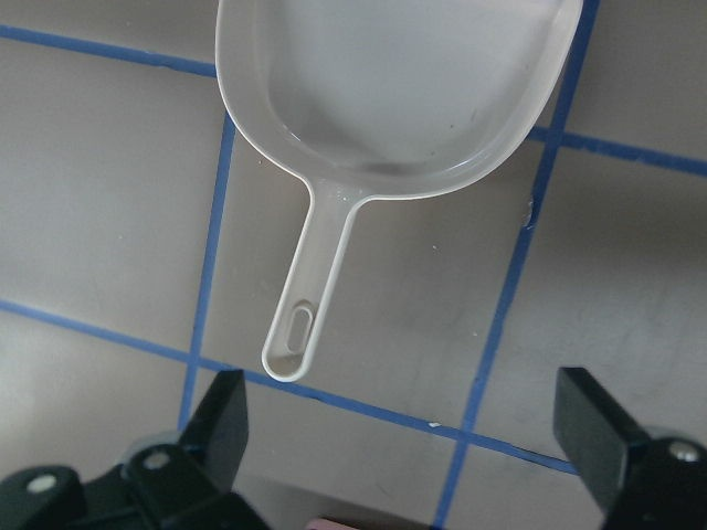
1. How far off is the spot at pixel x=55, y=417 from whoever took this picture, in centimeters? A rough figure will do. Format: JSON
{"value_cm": 47}
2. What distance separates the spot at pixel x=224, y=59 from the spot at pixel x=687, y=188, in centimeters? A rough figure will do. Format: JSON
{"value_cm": 32}
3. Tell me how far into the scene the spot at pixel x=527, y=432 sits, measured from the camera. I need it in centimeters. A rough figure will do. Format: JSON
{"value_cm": 40}
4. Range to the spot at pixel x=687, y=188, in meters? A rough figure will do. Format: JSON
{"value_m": 0.36}
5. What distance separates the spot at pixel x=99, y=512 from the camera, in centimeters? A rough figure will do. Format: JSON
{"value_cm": 9}
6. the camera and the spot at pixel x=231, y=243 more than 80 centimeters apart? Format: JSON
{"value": false}
